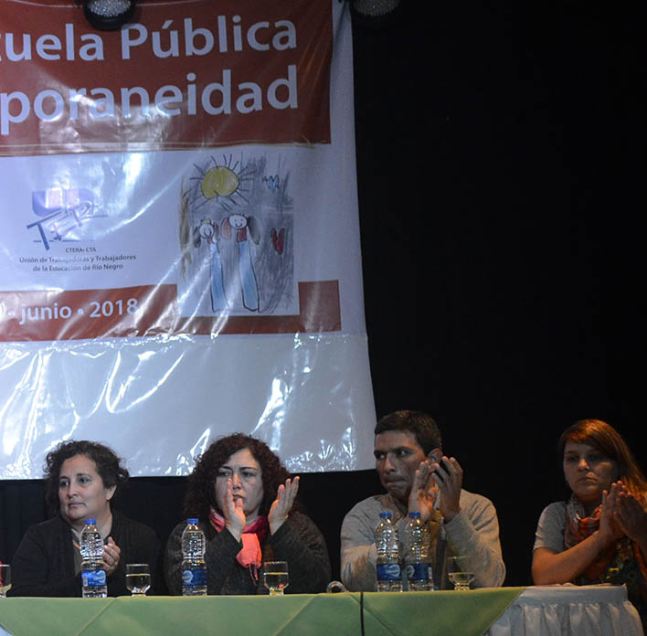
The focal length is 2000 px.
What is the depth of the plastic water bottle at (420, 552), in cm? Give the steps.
Edges: (412, 512), (420, 591)
Physical size: about 21.0 cm
Size in pixels = sqrt((420 - 412)^2 + (591 - 512)^2) = 79 px
Distance = focal length * physical size / size in pixels = 2000 * 21.0 / 79 = 531.6 cm
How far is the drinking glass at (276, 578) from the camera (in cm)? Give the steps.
Edges: (275, 561), (275, 595)
Physical size: about 8.7 cm
Size in pixels = 595 - 561 = 34 px
Distance = focal length * physical size / size in pixels = 2000 * 8.7 / 34 = 511.8 cm
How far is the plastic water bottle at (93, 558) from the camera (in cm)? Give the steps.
Edges: (90, 519), (95, 597)
Physical size: about 21.8 cm
Size in pixels = sqrt((95 - 90)^2 + (597 - 519)^2) = 78 px
Distance = focal length * physical size / size in pixels = 2000 * 21.8 / 78 = 559.0 cm
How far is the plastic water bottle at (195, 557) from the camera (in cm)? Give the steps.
Edges: (193, 518), (194, 595)
Physical size: about 21.5 cm
Size in pixels = sqrt((194 - 193)^2 + (595 - 518)^2) = 77 px
Distance = focal length * physical size / size in pixels = 2000 * 21.5 / 77 = 558.4 cm
